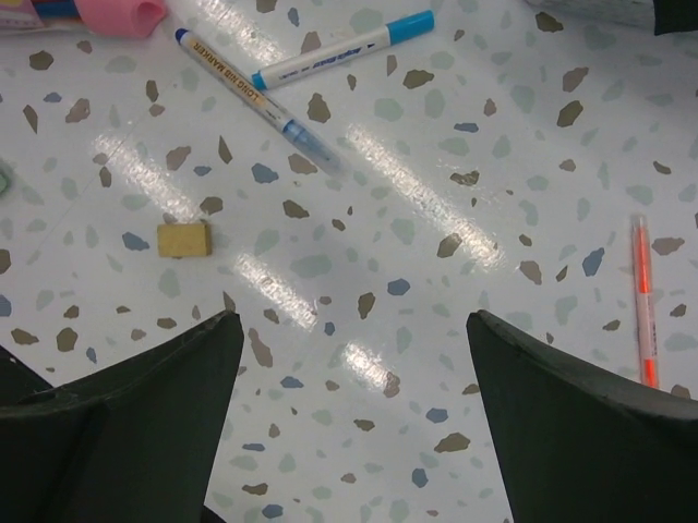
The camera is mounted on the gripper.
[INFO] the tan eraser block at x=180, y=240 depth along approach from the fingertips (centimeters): 11.6
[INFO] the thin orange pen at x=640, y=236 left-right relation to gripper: right
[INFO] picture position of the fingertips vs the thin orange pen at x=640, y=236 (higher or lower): lower
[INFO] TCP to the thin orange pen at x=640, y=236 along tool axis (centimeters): 12.3
